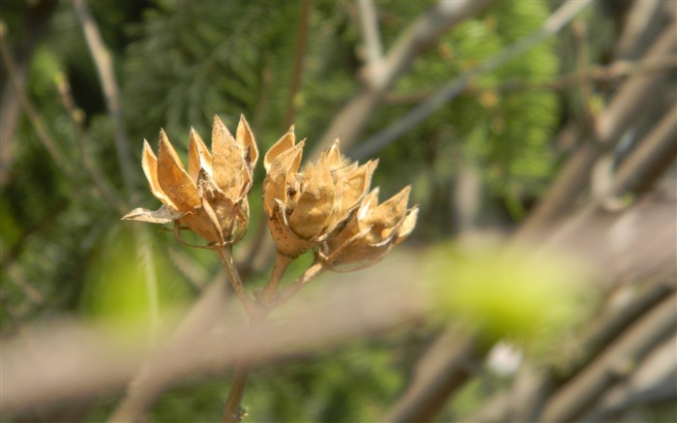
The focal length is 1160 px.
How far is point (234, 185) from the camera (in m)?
0.219
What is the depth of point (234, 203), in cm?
21.7
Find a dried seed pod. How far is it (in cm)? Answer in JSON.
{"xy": [203, 183], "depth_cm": 21.6}
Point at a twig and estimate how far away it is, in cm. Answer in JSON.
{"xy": [236, 280], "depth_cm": 21.9}
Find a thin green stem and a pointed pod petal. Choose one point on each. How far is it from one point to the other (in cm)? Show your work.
Thin green stem: at (275, 278), depth ≈ 21.9 cm
Pointed pod petal: at (226, 160), depth ≈ 21.8 cm
Difference across the image ≈ 2.4 cm
Depth difference = 21.9 − 21.8 = 0.1 cm
Straight-line distance = √(difference across the image² + depth difference²) = √(2.4² + 0.1²) = 2.4 cm
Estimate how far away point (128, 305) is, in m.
0.304
